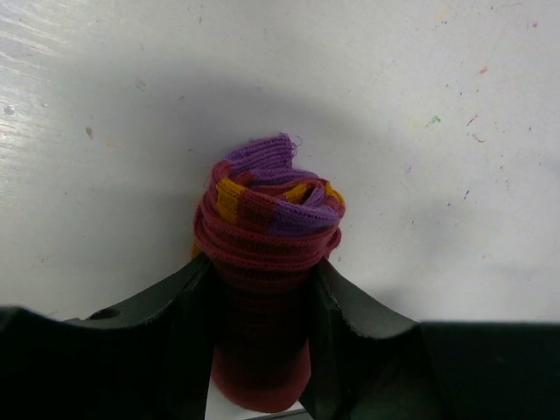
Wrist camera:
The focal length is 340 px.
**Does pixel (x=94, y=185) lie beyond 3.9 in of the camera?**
Yes.

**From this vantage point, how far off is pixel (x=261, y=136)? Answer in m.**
Close to 0.148 m.

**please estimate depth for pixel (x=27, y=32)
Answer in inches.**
About 4.0 in from the camera.

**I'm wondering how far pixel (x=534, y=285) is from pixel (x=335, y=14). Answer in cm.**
Straight line: 34.0 cm.

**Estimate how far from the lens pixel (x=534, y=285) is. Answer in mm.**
Around 336 mm.

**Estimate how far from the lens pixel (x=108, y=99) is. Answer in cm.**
I'd say 11.8 cm.

